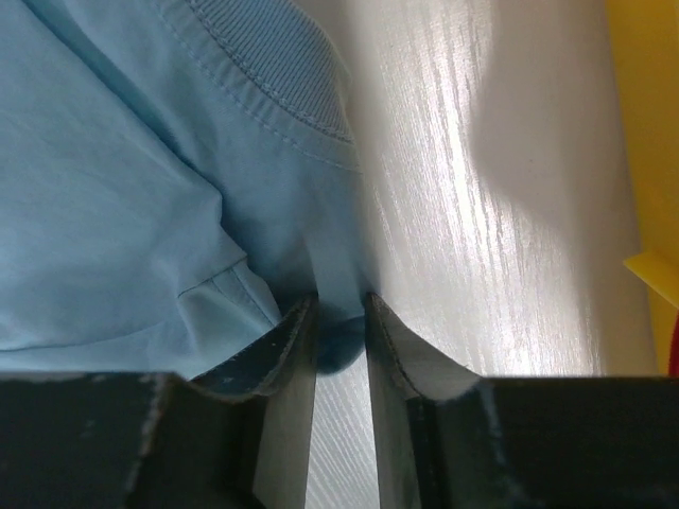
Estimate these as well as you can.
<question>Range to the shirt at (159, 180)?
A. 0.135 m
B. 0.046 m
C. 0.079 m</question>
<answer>A. 0.135 m</answer>
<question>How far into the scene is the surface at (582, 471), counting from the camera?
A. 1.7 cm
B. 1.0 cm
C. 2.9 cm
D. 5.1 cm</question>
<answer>C. 2.9 cm</answer>
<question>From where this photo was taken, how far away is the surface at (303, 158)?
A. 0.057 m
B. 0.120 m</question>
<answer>B. 0.120 m</answer>
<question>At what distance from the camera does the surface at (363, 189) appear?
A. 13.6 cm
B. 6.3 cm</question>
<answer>A. 13.6 cm</answer>
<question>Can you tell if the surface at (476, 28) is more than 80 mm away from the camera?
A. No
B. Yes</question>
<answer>B. Yes</answer>
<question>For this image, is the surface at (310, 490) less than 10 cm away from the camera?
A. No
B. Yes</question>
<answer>A. No</answer>
